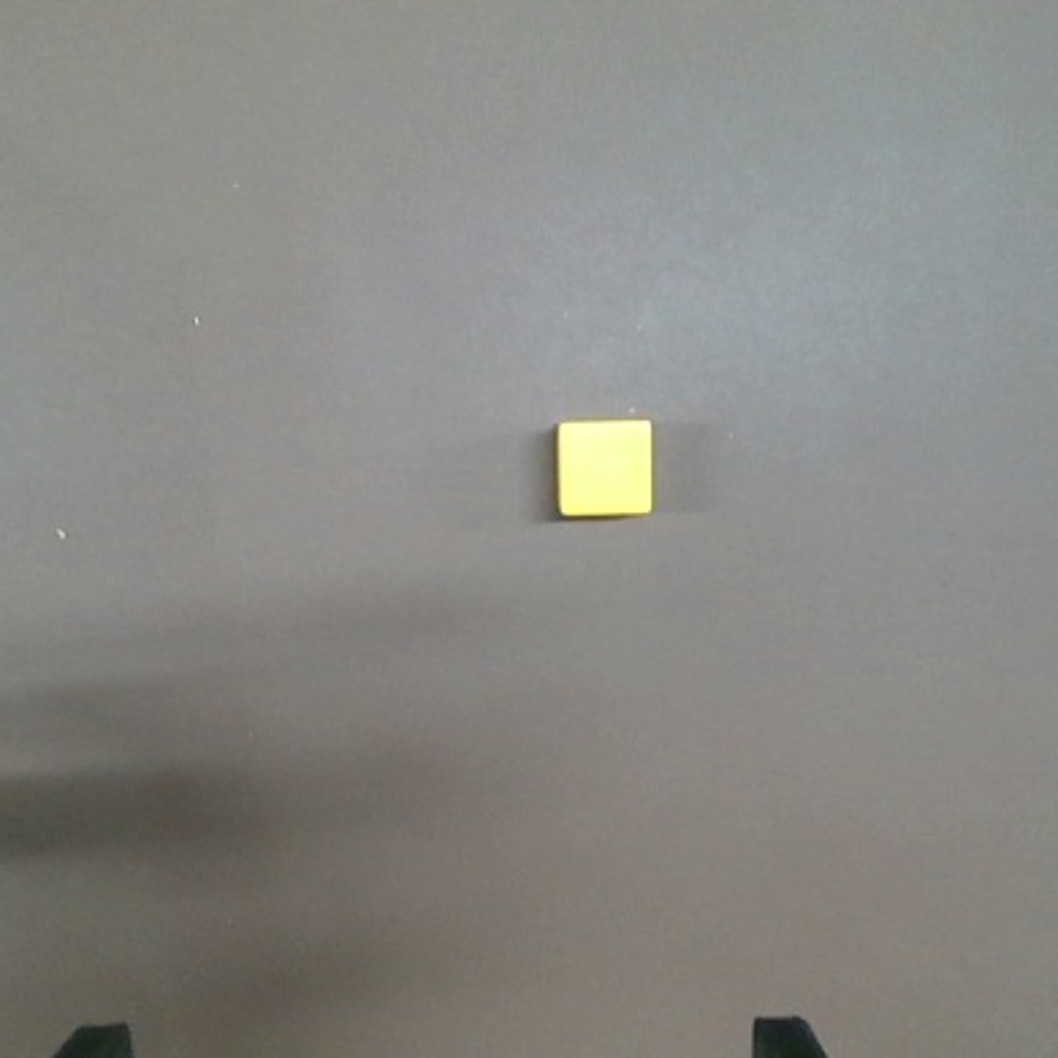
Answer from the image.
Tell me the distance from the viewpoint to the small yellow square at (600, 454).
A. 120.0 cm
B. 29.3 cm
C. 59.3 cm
C
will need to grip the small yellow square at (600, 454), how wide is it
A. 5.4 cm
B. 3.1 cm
A
